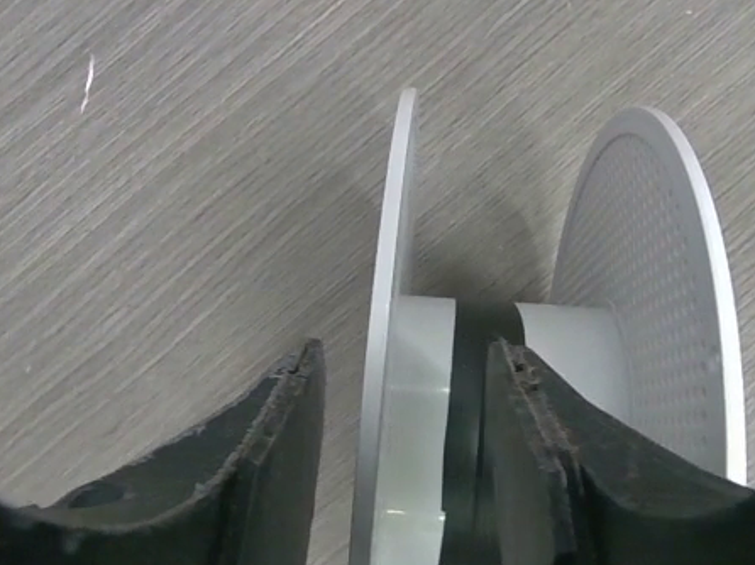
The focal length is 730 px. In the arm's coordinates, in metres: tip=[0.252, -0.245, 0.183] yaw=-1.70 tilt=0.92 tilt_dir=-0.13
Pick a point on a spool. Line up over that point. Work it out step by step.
Spool: at (632, 330)
Spot straight below the gripper: (417, 346)
Error right in the picture ~ 0.054 m
Error up in the picture ~ 0.004 m
Picture right, in the arm's axes = (cos(yaw), sin(yaw)) = (cos(-1.70), sin(-1.70)) = (-0.129, -0.992)
Picture up, in the arm's axes = (-sin(yaw), cos(yaw)) = (0.992, -0.129)
Move = error right * picture right + error up * picture up = 0.054 * (-0.129, -0.992) + 0.004 * (0.992, -0.129) = (-0.003, -0.054) m
Goal = tip + move = (0.252, -0.245) + (-0.003, -0.054) = (0.249, -0.299) m
Length of the move = sqrt((-0.003)**2 + (-0.054)**2) = 0.054 m
Lined up before the move (within 0.02 m)? 0.054 >= 0.02, so no
